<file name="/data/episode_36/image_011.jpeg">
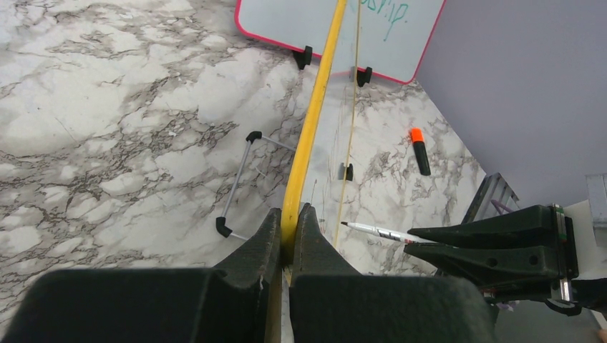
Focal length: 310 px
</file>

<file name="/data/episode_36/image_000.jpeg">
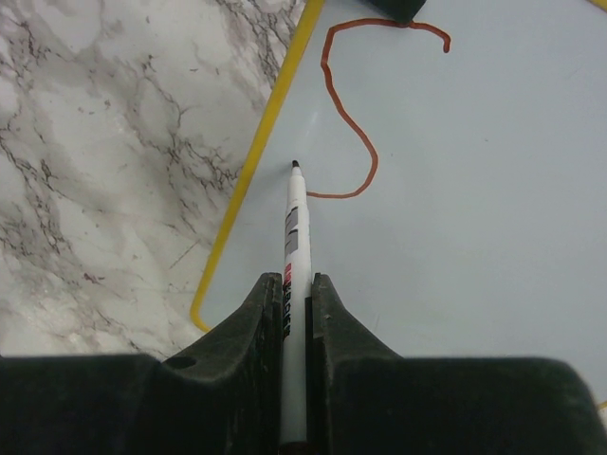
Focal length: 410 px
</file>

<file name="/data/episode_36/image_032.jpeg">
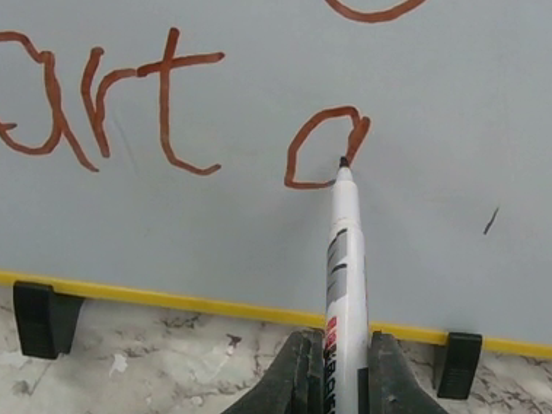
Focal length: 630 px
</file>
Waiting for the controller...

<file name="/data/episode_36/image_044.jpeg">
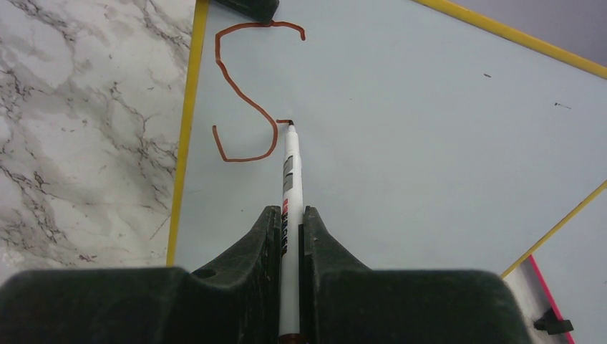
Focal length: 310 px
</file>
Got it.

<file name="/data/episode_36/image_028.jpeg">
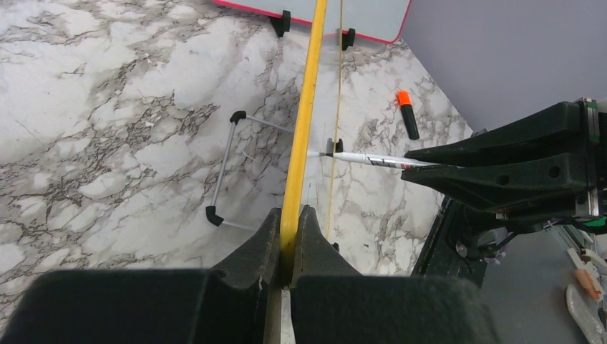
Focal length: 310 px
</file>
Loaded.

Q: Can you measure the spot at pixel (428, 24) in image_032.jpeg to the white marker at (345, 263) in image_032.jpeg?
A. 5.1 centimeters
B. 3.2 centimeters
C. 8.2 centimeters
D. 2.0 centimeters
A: C
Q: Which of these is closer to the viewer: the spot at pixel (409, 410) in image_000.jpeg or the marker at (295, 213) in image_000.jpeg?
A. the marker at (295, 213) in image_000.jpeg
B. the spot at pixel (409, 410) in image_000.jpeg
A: B
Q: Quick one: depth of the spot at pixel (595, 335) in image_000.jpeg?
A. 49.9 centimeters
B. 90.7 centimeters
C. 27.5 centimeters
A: C
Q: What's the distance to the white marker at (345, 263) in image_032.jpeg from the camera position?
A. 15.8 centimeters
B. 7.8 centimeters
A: A
